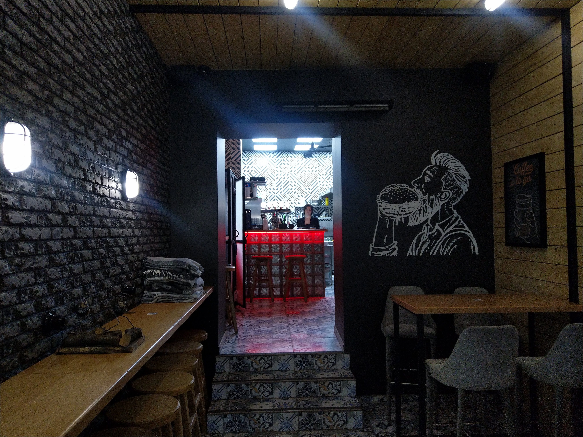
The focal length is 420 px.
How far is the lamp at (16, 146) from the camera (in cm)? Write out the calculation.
Edge pixels: (15, 122), (15, 172)
Real size: about 17.6 cm
Size in the image = 172 - 122 = 50 px
Depth = focal length * real size / size in the image = 420 * 17.6 / 50 = 147.8 cm
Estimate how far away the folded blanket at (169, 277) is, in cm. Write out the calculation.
Edge pixels: (144, 274), (195, 277)
Real size: about 39.2 cm
Size in the image = sqrt((195 - 144)^2 + (277 - 274)^2) = 51 px
Depth = focal length * real size / size in the image = 420 * 39.2 / 51 = 322.8 cm
